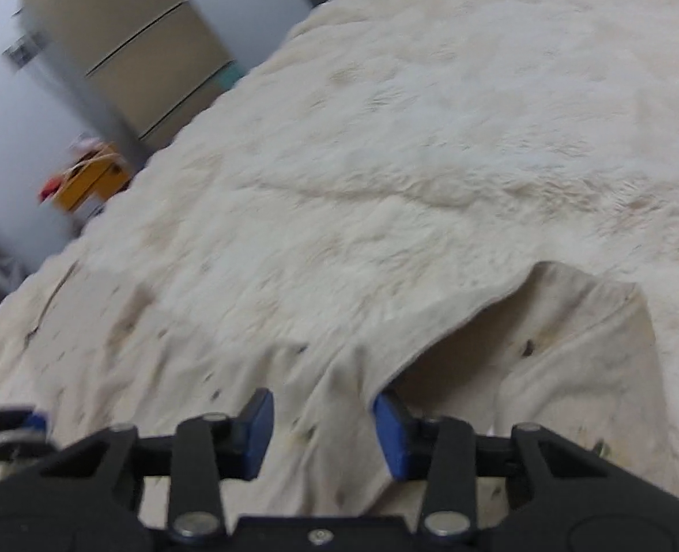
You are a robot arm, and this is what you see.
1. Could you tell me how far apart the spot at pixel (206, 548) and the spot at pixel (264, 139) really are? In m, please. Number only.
0.461
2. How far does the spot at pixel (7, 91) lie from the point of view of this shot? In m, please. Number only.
1.067
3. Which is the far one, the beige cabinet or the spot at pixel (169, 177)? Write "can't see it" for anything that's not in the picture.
beige cabinet
